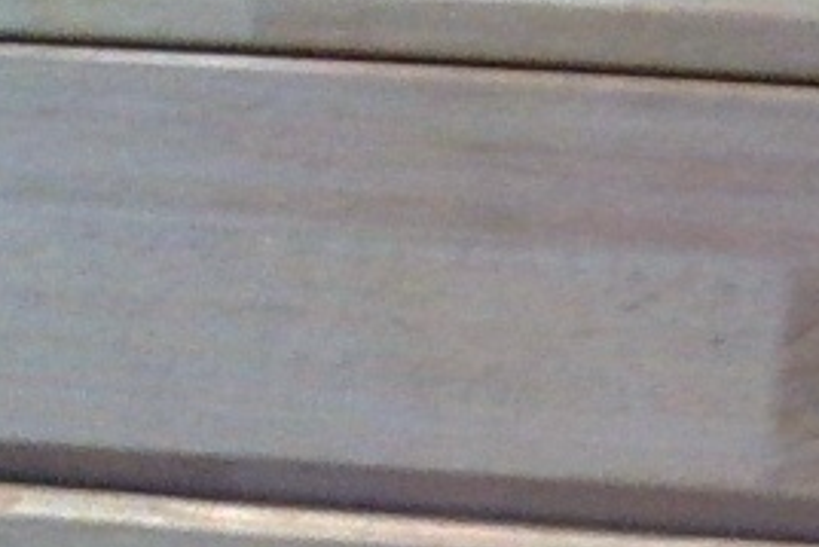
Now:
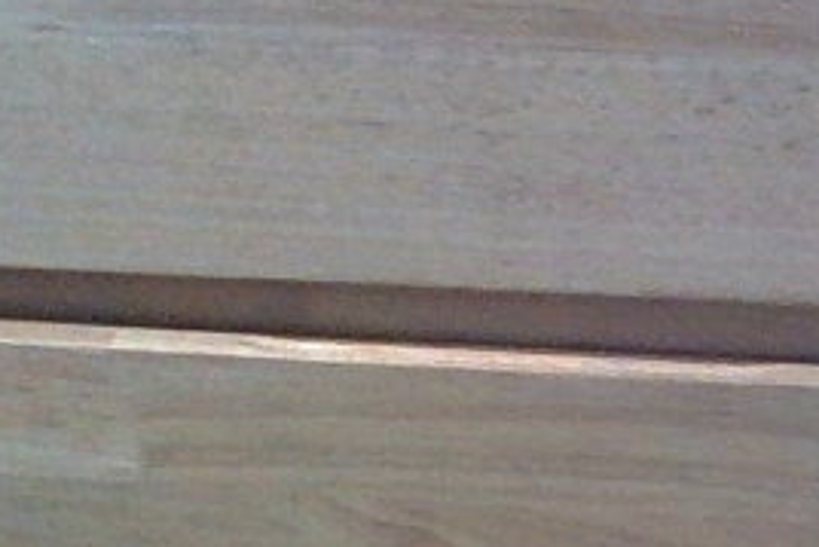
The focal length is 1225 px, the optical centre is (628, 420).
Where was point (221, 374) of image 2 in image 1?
[131, 541]
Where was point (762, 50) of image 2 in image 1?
[686, 251]
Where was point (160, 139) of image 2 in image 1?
[59, 317]
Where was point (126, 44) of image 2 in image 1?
[20, 225]
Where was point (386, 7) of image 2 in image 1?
[292, 199]
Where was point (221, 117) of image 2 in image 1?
[122, 299]
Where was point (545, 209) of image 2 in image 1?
[463, 395]
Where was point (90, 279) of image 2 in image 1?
out of view
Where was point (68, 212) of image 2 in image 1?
out of view
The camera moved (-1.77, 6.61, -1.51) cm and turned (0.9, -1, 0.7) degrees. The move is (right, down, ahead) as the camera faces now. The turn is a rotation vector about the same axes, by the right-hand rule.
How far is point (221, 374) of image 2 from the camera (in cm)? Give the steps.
Match in image 1: (131, 541)
Lens distortion: small
Corrected for the turn = (131, 541) rotated by (-0.9, 1, -0.7) degrees = (157, 565)
Shift in y = 565 - 374 = 191 px
Pixels from centre = 565 - 420 = 145 px
Depth = (focal length * move down - pixels from centre * move ahead) / shift = (1225 * 6.61 - 145 * (-1.51)) / 191 = (8097.25 - (-218.95)) / 191 = 8316.2 / 191 = 43.5 cm
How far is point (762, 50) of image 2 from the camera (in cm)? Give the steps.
Match in image 1: (686, 251)
Lens distortion: small
Corrected for the turn = (686, 251) rotated by (-0.9, 1, -0.7) degrees = (705, 270)
Shift in y = 270 - 50 = 220 px
Pixels from centre = 270 - 420 = -150 px
Depth = (focal length * move down - pixels from centre * move ahead) / shift = (1225 * 6.61 - (-150) * (-1.51)) / 220 = (8097.25 - 226.5) / 220 = 7870.75 / 220 = 35.8 cm
